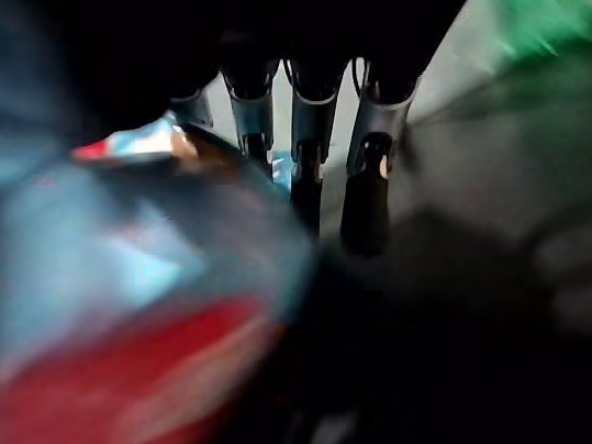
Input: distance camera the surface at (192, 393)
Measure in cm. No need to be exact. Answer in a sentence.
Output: The surface at (192, 393) is at a depth of 8 centimetres.
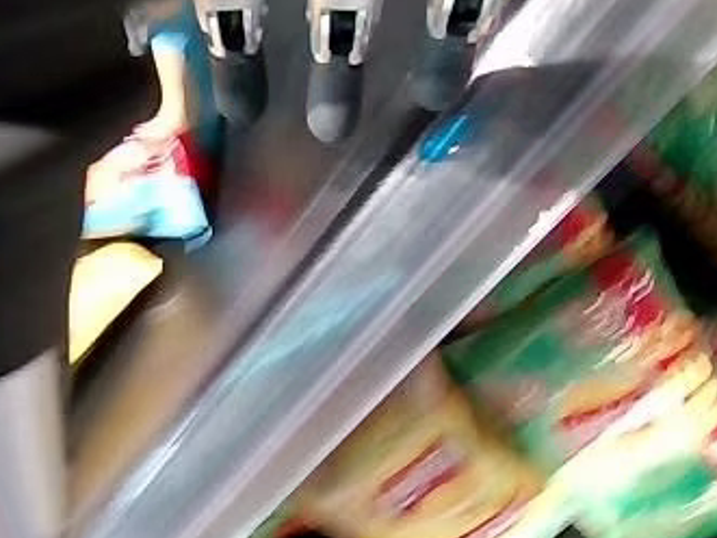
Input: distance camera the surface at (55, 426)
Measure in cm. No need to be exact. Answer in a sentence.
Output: The surface at (55, 426) is at a depth of 7 centimetres.
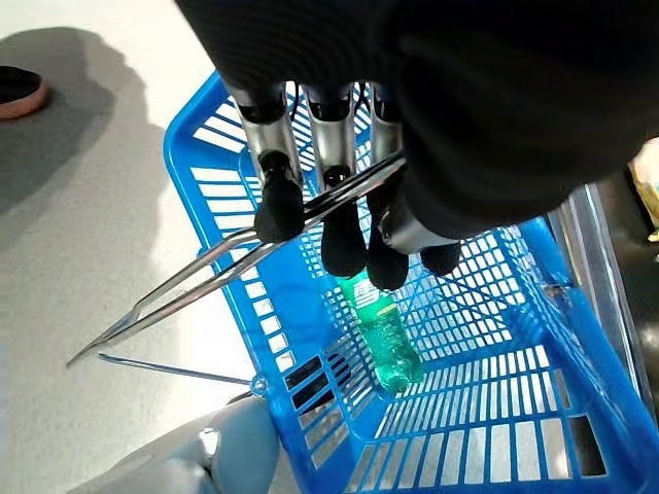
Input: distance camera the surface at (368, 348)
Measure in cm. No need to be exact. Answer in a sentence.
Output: The surface at (368, 348) is at a depth of 45 centimetres.
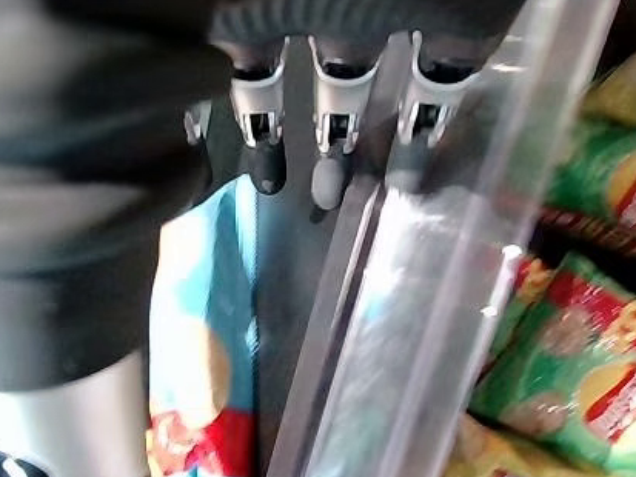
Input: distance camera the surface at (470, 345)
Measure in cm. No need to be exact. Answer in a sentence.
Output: The surface at (470, 345) is at a depth of 15 centimetres.
